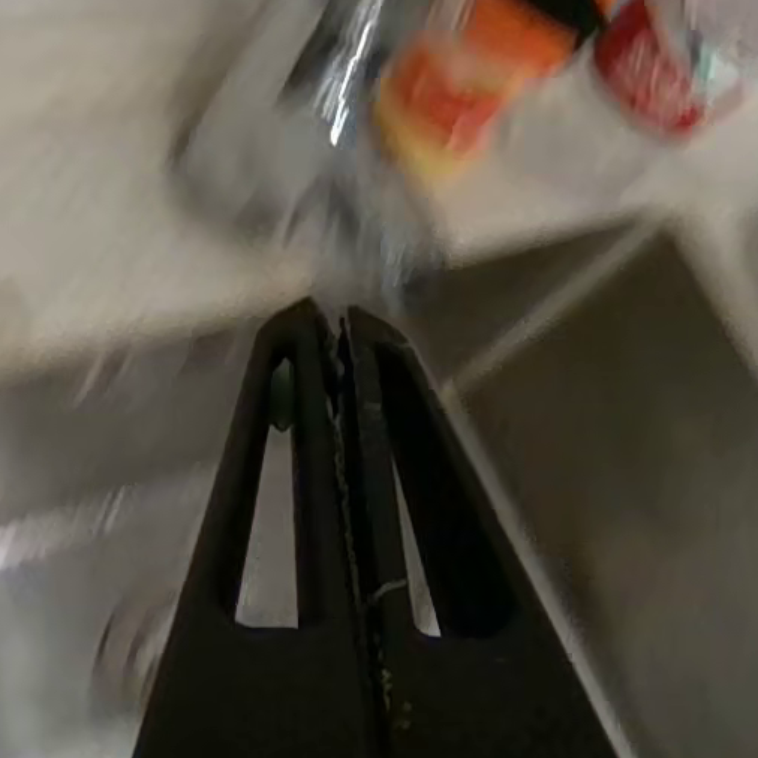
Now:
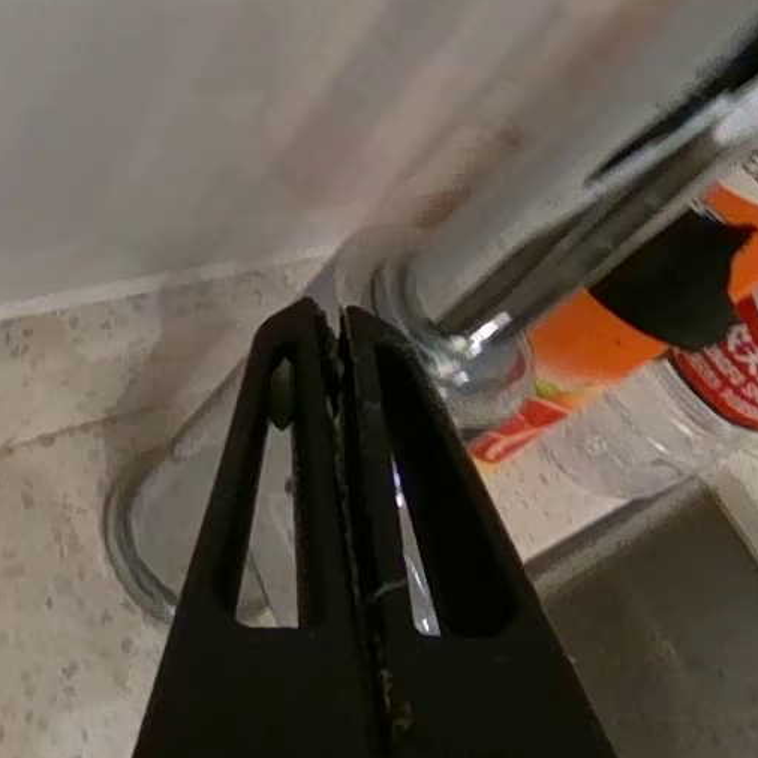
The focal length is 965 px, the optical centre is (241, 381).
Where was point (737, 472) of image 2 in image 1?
[691, 206]
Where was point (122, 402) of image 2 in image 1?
[182, 78]
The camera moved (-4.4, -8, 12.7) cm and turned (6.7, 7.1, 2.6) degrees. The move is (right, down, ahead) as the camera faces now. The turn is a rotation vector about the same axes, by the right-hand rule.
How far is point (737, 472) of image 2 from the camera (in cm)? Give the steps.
Match in image 1: (691, 206)
Lens distortion: small
Without the rotation = (691, 206) rotated by (-6.7, -7.1, -2.6) degrees = (542, 310)
Parallax in x = 542 − 737 = -195 px
Pixels from centre = 542 − 241 = 301 px
Depth = (focal length × move right − pixels from centre × move ahead) ÷ parallax = (965 × (-4.4) − 301 × 12.7) ÷ (-195) = (-4246 − 3822.7) ÷ (-195) = -8068.7 ÷ (-195) = 41.4 cm
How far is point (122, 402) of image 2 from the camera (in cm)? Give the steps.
Match in image 1: (182, 78)
Lens distortion: small
Without the rotation = (182, 78) rotated by (-6.7, -7.1, -2.6) degrees = (53, 200)
Parallax in y = 200 − 402 = -202 px
Pixels from centre = 200 − 381 = -181 px
Depth = (focal length × move down − pixels from centre × move ahead) ÷ parallax = (965 × (-8) − (-181) × 12.7) ÷ (-202) = (-7720 − (-2298.7)) ÷ (-202) = -5421.3 ÷ (-202) = 26.8 cm
